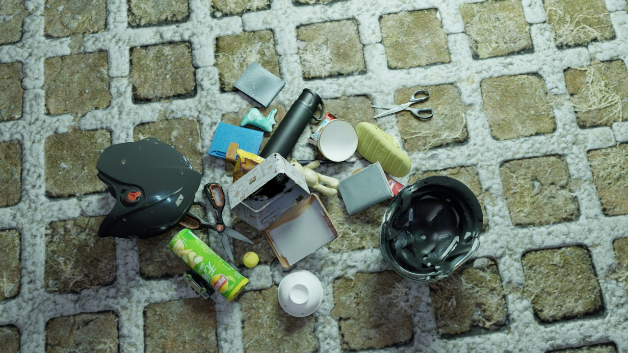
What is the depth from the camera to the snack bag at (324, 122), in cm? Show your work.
Opposite edges: (332, 114), (310, 143)
Real size across the line of sight: about 10.1 cm
Apparent size = sqrt((332 - 310)^2 + (143 - 114)^2) = 36 px
Focal length: about 450 px
Distance = focal length * real size / apparent size = 450 * 10.1 / 36 = 126.2 cm
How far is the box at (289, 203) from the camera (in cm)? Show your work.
Opposite edges: (249, 170), (311, 253)
Real size across the line of sight: about 26.4 cm
Apparent size = sqrt((311 - 249)^2 + (253 - 170)^2) = 104 px
Distance = focal length * real size / apparent size = 450 * 26.4 / 104 = 114.2 cm
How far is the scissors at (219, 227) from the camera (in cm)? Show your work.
Opposite edges: (179, 222), (234, 262)
Real size across the line of sight: about 18.2 cm
Apparent size = sqrt((234 - 179)^2 + (262 - 222)^2) = 68 px
Distance = focal length * real size / apparent size = 450 * 18.2 / 68 = 120.4 cm
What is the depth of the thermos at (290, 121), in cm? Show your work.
Opposite edges: (315, 92), (266, 158)
Real size across the line of sight: about 22.6 cm
Apparent size = sqrt((315 - 266)^2 + (158 - 92)^2) = 82 px
Distance = focal length * real size / apparent size = 450 * 22.6 / 82 = 124.0 cm
